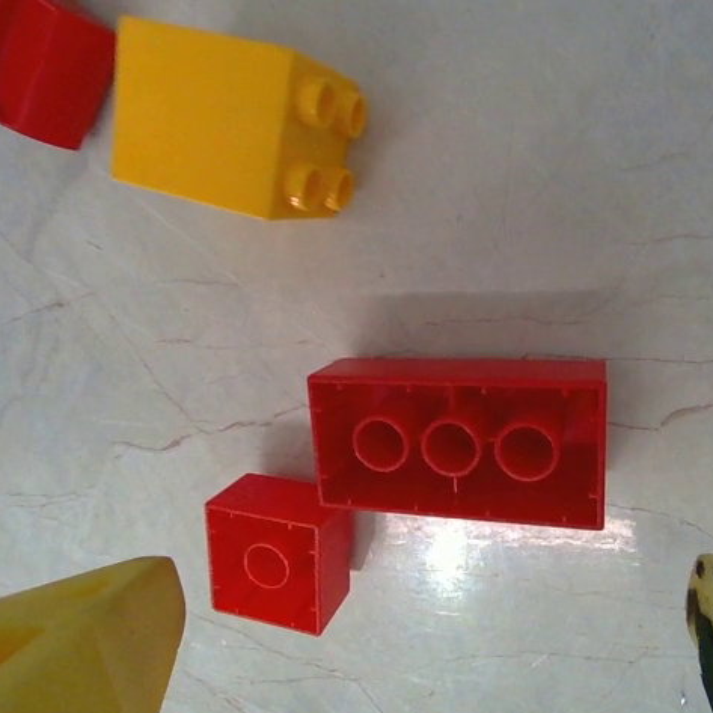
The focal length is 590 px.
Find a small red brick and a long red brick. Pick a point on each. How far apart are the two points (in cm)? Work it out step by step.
Small red brick: at (276, 546), depth: about 14.5 cm
Long red brick: at (460, 440), depth: about 12.9 cm
Gap across the image: about 5.2 cm
Depth gap = 14.5 - 12.9 = 1.6 cm
Distance = sqrt(gap across the image^2 + depth gap^2) = sqrt(5.2^2 + 1.6^2) = 5.4 cm
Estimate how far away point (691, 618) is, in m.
0.093
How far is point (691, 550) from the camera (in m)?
0.139
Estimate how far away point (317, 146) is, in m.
0.124
